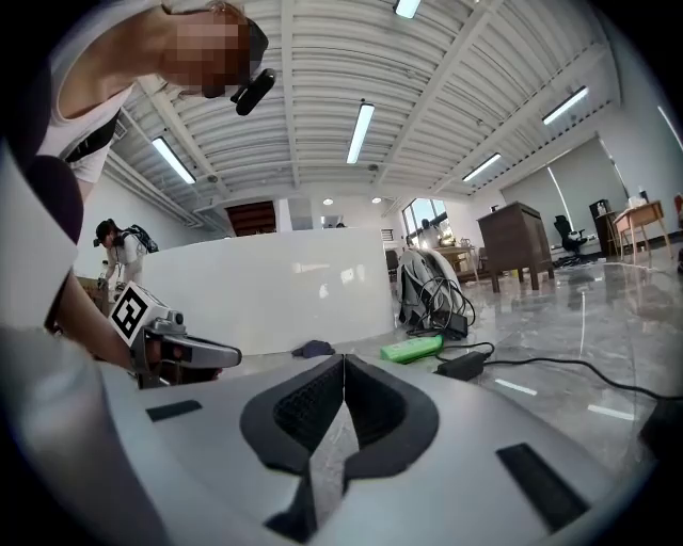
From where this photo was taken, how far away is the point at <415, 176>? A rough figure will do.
Its depth is about 12 feet.

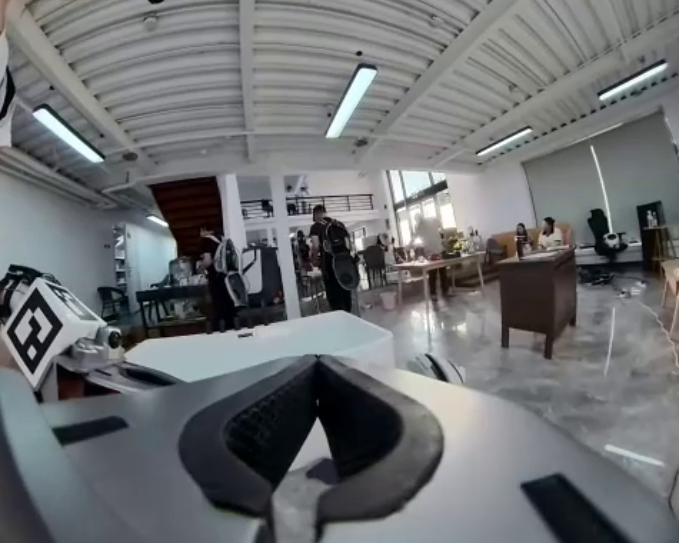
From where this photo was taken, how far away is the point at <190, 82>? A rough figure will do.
Its depth is about 4 feet.

